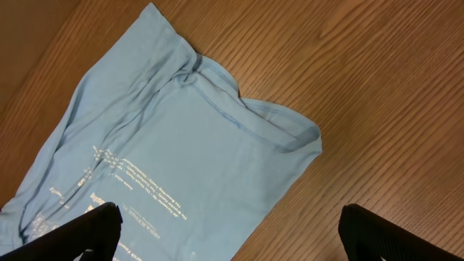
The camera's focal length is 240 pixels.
Along where the gripper points, the separation between its tips and the T-shirt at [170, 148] is twenty-eight centimetres.
To be in line with the T-shirt, the fingertips should slide eleven centimetres to the left.
